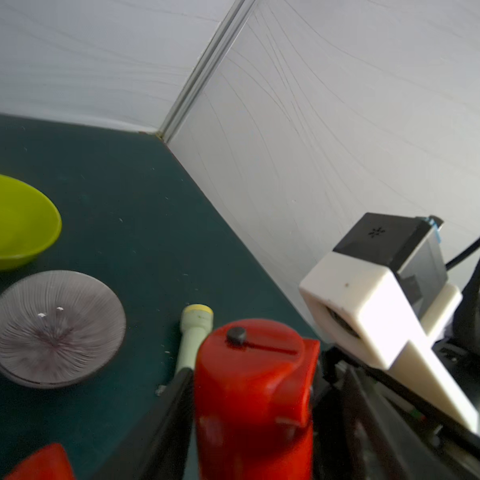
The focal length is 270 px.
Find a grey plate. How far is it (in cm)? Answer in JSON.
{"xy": [55, 327], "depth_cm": 29.3}
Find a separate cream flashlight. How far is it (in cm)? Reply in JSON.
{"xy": [195, 333], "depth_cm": 38.9}
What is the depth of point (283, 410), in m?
0.067
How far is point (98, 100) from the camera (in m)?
0.561
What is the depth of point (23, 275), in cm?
31.4
